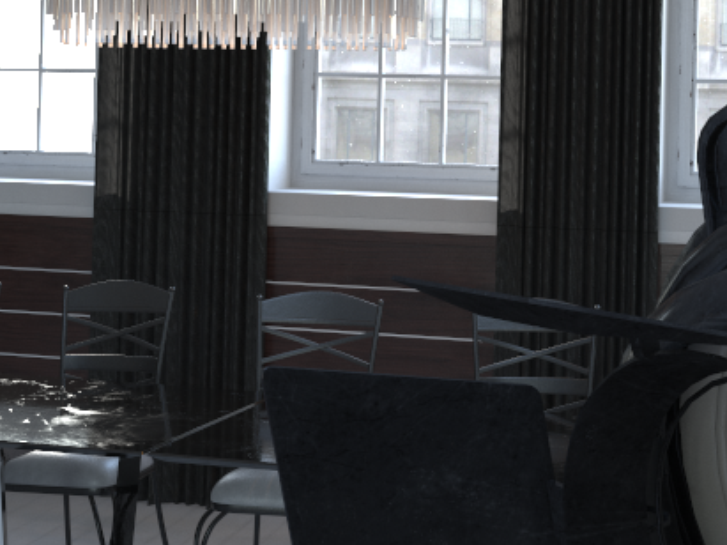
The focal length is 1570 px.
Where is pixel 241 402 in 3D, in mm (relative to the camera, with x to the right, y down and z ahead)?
(-339, 359, 4516)

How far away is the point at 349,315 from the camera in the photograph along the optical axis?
499cm

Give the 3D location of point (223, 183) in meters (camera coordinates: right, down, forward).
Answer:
(-0.54, -0.35, 6.11)

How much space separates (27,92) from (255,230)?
143 cm

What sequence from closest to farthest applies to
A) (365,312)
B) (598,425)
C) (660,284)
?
(598,425), (365,312), (660,284)

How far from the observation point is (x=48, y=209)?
643cm

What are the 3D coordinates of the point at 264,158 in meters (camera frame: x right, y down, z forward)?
(-0.38, -0.44, 6.03)

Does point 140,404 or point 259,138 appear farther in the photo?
point 259,138

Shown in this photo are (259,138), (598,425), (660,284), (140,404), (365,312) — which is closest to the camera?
(598,425)

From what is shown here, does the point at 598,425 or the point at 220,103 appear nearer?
the point at 598,425

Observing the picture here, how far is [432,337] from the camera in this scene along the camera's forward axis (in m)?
5.93

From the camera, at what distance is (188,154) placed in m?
6.14

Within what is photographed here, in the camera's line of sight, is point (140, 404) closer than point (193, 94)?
Yes

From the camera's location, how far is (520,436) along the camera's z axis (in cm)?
67

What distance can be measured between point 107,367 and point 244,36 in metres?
1.61

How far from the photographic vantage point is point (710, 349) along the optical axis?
70cm

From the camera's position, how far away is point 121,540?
472cm

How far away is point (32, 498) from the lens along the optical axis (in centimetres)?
635

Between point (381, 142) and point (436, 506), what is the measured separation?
568 centimetres

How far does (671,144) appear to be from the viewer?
5908mm

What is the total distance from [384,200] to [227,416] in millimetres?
1814

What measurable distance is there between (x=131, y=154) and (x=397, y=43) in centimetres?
242

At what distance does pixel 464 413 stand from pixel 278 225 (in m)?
5.47
